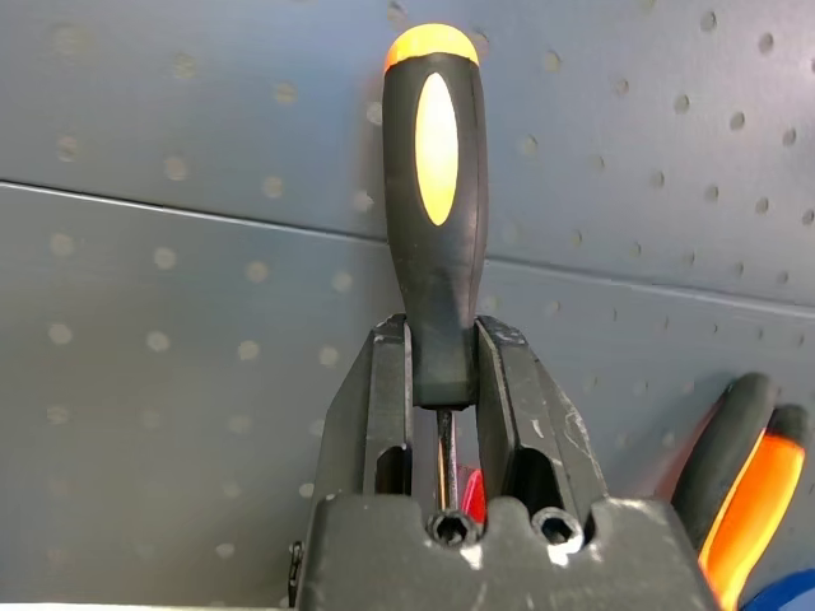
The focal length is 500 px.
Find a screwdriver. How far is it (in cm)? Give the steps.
Pixel: (436, 205)
Edge pixels: (395, 268), (483, 264)
Size in the image = √((483 - 395)² + (268 - 264)²) = 88 px
Real size ≈ 2.0 cm
Depth = focal length × real size / size in the image = 500 × 2.0 / 88 = 11.4 cm
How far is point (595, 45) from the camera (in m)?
0.149
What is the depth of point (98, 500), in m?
0.152
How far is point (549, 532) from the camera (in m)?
0.064
